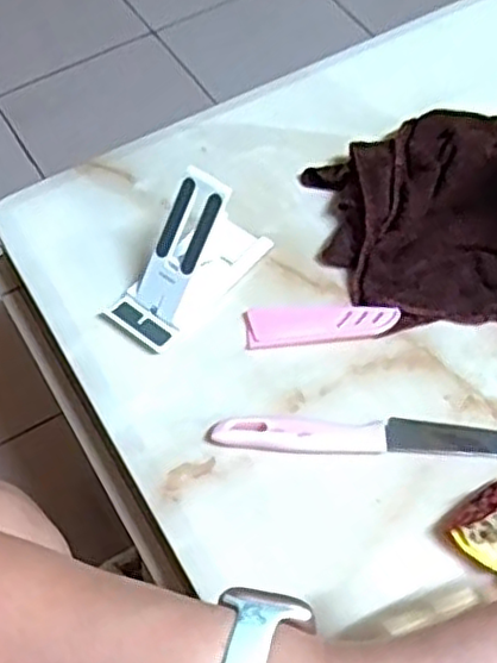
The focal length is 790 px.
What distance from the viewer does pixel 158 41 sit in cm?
145.4

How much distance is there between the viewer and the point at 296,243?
0.566m

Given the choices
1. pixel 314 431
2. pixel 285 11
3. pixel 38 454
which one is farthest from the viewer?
pixel 285 11

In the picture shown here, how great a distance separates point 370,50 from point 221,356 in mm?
312

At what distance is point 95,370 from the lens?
0.512m

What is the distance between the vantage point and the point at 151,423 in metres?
0.487

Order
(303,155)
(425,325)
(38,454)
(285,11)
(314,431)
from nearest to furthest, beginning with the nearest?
(314,431) < (425,325) < (303,155) < (38,454) < (285,11)

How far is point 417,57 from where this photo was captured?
2.171 feet

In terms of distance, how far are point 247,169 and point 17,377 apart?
51.5 centimetres

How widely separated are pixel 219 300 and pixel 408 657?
1.015 ft

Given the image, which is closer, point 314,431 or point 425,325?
point 314,431

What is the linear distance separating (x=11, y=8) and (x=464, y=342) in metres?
1.280

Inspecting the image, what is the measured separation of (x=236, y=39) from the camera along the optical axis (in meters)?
1.509

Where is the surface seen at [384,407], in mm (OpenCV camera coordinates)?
(84, 48, 493)

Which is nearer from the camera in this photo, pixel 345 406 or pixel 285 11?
pixel 345 406

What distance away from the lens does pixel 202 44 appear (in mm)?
1491

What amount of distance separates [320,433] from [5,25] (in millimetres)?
1279

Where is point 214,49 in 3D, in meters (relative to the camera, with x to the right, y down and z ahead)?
(-0.064, -0.510, 1.502)

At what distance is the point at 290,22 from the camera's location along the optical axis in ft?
5.012

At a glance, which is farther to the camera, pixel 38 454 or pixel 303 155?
pixel 38 454

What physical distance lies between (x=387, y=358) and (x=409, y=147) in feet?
0.517

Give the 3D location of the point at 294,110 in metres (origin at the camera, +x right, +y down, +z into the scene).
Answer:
(0.034, -0.169, 0.634)

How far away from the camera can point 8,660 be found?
0.900 ft
